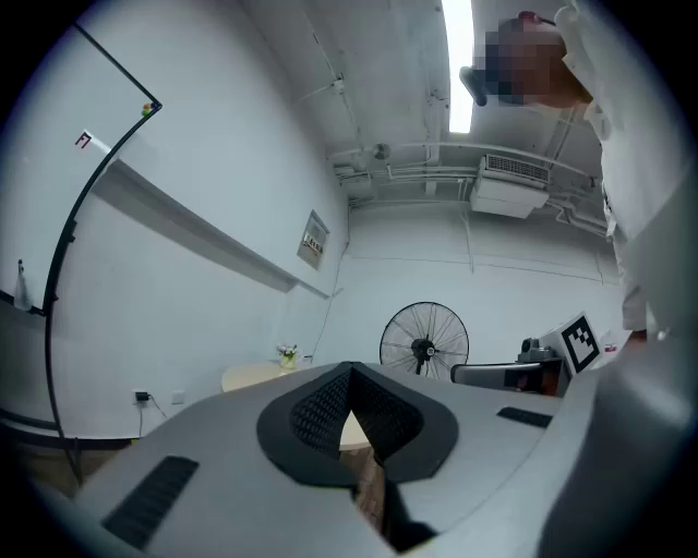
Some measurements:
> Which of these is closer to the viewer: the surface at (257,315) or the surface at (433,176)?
For the surface at (257,315) versus the surface at (433,176), closer to the camera is the surface at (257,315).
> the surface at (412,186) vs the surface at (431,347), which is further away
Of the two, the surface at (412,186) and the surface at (431,347), the farther is the surface at (412,186).
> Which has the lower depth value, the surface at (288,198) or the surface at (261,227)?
Measured from the camera, the closer of the surface at (288,198) and the surface at (261,227) is the surface at (261,227).
